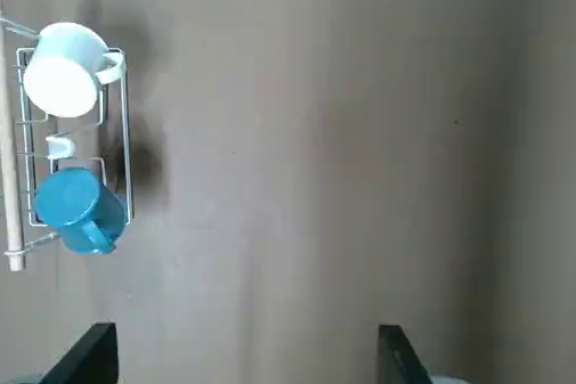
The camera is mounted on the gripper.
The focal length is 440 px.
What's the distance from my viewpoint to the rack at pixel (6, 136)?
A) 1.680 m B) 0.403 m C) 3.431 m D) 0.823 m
B
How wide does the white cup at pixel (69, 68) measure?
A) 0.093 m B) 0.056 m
A
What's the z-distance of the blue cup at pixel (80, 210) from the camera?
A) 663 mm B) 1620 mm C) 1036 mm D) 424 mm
D
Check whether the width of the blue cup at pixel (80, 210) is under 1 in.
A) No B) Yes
A
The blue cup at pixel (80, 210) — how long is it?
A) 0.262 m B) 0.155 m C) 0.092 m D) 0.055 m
C
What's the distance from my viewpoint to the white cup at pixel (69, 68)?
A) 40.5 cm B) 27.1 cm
A
